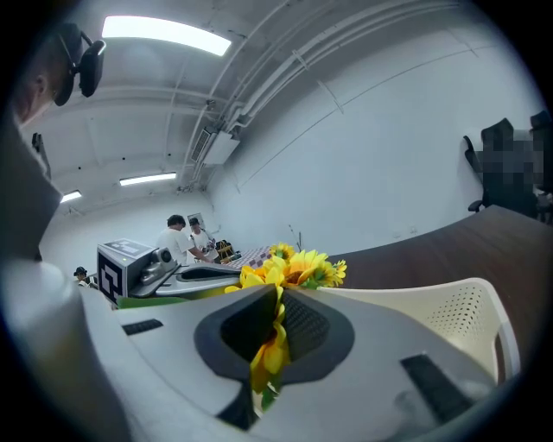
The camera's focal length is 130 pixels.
- closer one (pixel (x=192, y=261), pixel (x=230, y=149)): Pixel (x=230, y=149)
- pixel (x=308, y=248) behind pixel (x=326, y=129) (depth): 0.69 metres
- Euclidean distance pixel (x=308, y=248) to pixel (x=287, y=189): 1.03 metres
- estimated 3D distance, pixel (x=230, y=149) to pixel (x=346, y=261): 2.70 metres
- pixel (x=346, y=261) or pixel (x=287, y=189) in front: Pixel (x=346, y=261)
